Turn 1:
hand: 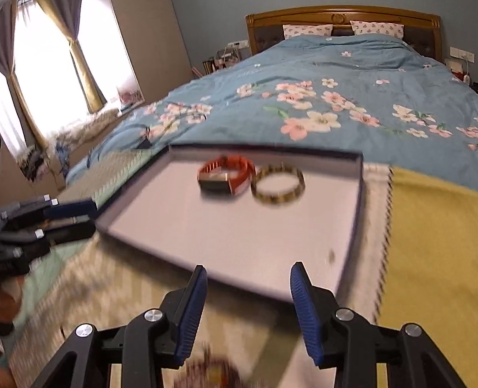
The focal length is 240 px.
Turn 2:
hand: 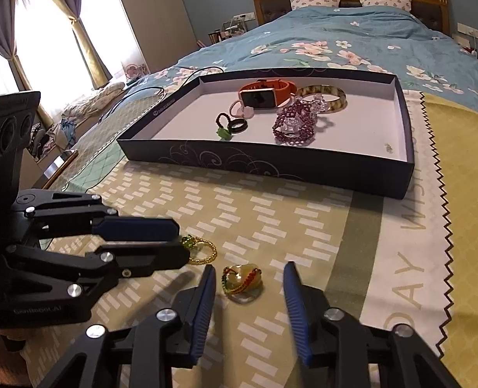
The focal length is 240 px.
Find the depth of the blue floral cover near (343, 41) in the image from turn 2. approximately 727 mm
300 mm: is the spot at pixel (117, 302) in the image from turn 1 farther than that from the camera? no
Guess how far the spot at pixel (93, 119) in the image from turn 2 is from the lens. approximately 1823 mm
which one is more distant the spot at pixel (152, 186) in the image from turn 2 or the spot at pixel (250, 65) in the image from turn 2 the spot at pixel (250, 65) in the image from turn 2
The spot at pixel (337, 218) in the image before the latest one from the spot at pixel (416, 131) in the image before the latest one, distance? approximately 472 mm
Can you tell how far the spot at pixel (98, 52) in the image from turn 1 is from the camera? approximately 1932 mm
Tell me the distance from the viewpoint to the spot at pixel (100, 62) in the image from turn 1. approximately 2003 mm
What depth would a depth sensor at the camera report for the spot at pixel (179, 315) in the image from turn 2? approximately 80 mm
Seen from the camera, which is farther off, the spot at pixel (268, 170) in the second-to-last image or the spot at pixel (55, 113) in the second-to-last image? the spot at pixel (55, 113) in the second-to-last image
